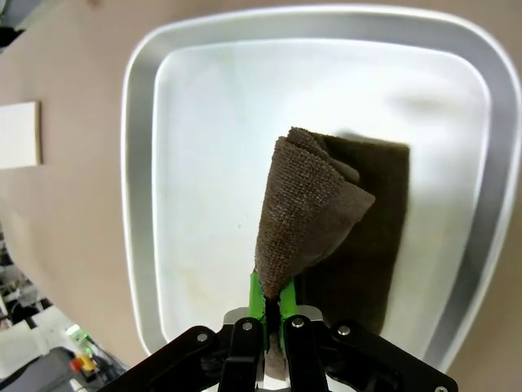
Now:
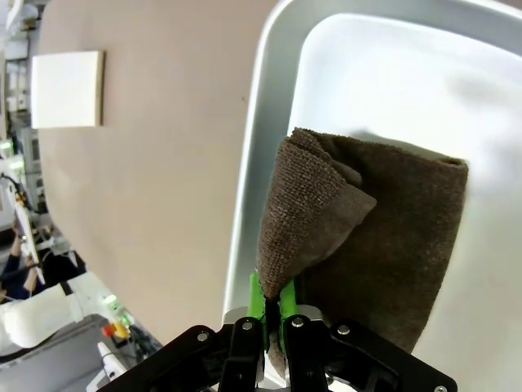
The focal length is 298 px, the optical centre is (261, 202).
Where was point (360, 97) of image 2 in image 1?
[190, 107]
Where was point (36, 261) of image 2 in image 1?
[5, 314]
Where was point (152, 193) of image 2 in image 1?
[81, 213]
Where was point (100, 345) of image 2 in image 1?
[72, 381]
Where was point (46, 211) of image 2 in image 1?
[9, 263]
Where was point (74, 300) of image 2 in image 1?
[39, 334]
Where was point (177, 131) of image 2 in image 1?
[90, 158]
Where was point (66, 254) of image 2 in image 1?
[34, 305]
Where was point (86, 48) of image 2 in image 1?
[25, 99]
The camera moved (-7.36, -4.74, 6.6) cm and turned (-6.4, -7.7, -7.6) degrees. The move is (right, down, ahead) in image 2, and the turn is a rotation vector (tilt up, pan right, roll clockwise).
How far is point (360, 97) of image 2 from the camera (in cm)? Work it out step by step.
In image 1: (190, 107)
Lens distortion: too large to triangulate
Depth by eye ≈ 16.2 cm
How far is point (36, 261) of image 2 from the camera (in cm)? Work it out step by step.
In image 1: (5, 314)
Lens distortion: too large to triangulate
Depth by eye ≈ 181.6 cm
